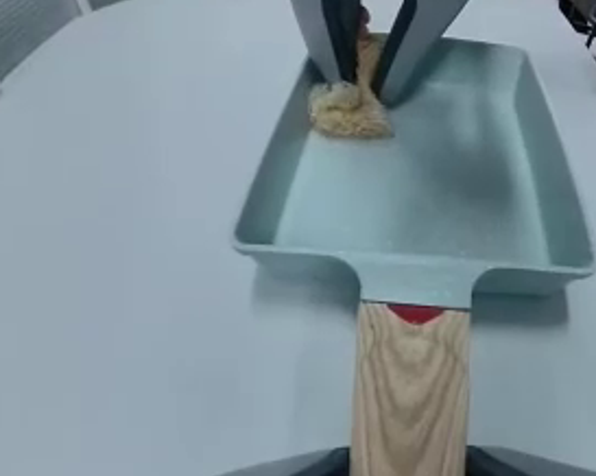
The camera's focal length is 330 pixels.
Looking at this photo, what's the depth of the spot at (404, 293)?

113 millimeters

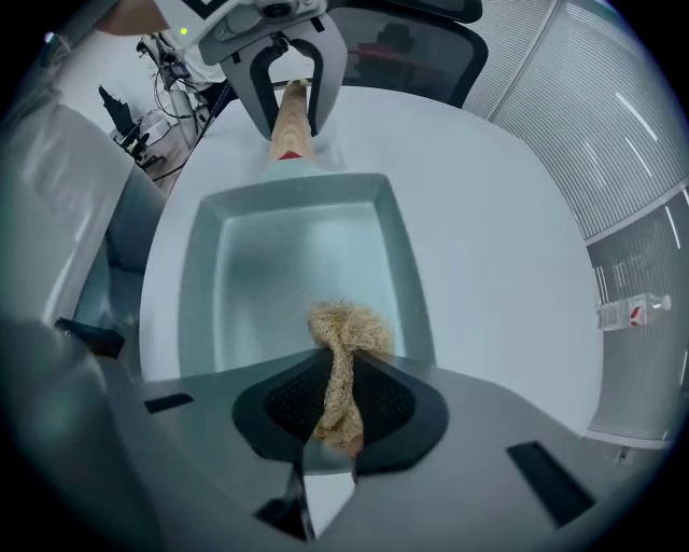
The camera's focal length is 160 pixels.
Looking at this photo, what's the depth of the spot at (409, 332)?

105 millimeters

